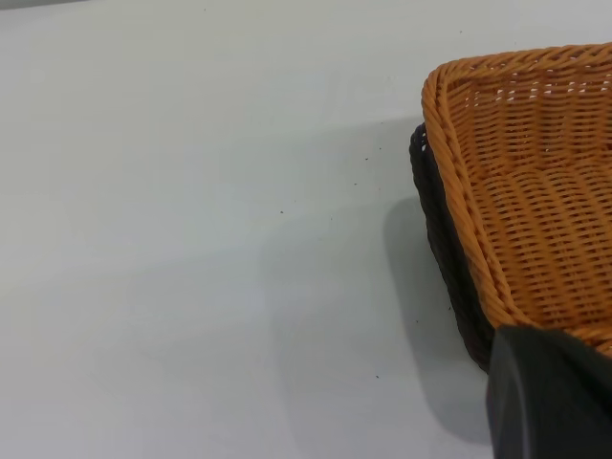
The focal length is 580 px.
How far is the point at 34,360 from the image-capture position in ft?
1.412

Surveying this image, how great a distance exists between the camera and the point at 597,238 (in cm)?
42.5

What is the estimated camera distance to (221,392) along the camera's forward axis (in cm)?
41.6

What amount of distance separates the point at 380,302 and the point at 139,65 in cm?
35.8

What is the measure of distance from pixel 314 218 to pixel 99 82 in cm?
27.3

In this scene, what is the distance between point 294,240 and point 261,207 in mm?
45

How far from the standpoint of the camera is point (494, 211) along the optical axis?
44.1 cm

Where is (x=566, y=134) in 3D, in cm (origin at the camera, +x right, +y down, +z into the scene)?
(18.8, -7.6, 43.7)

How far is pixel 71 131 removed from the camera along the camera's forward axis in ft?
1.825

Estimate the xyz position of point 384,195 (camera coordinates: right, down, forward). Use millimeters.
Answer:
(63, -36, 509)

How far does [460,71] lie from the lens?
386mm

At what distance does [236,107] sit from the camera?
572 mm

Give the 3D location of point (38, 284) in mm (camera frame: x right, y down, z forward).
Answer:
(-215, 38, 465)

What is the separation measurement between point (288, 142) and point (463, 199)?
246 mm

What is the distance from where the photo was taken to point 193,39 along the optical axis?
62.8 cm

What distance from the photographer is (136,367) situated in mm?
427

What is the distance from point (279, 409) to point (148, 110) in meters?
0.322

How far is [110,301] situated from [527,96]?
34.2cm
